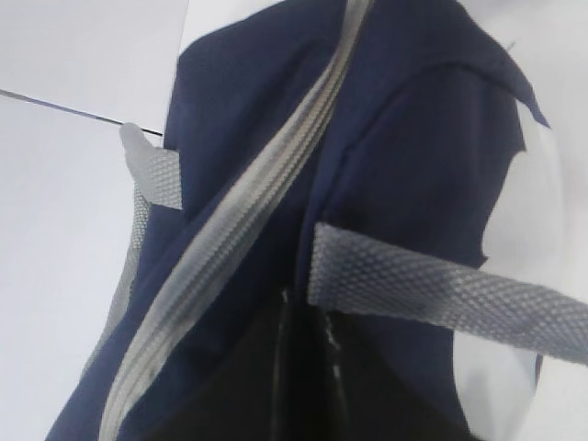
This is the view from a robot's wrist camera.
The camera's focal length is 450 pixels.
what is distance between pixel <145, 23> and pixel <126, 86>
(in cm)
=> It comes to 7.3 cm.
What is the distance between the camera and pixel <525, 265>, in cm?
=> The camera is 26.6 cm from pixel <525, 265>.
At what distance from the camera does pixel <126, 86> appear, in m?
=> Close to 0.499 m.
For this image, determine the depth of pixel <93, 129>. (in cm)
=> About 47.9 cm.
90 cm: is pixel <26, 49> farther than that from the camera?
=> No
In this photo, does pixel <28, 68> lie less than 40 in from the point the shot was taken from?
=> Yes
